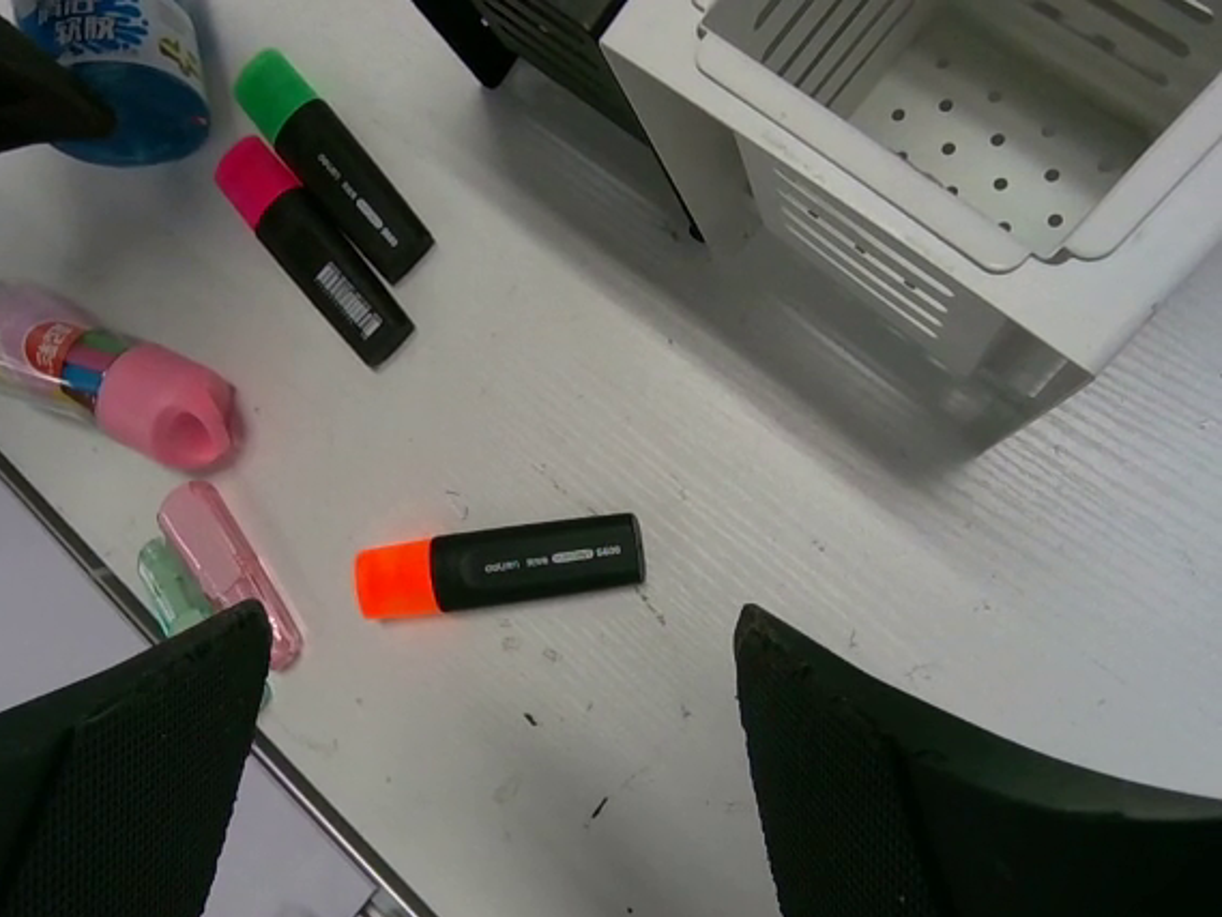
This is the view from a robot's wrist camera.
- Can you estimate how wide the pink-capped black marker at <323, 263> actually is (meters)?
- 0.026 m
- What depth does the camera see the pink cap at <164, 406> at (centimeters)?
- 31.0 cm
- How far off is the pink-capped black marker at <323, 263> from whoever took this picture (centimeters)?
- 31.4 cm
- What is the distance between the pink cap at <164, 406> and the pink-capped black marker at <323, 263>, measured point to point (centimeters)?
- 8.0 cm
